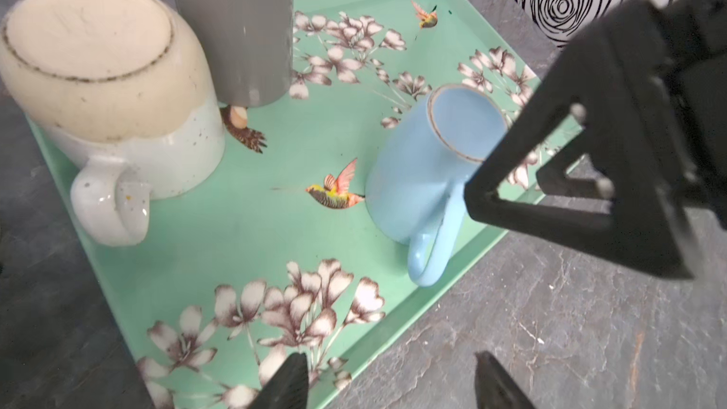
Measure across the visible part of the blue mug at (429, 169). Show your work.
Physical size: about 11.8 cm
Opposite edges: (398, 241), (466, 86)
Size in the image = sqrt((466 - 398)^2 + (241 - 86)^2) = 169 px
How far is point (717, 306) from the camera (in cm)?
34.7
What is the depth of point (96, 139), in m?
0.158
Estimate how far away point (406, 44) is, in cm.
37.3
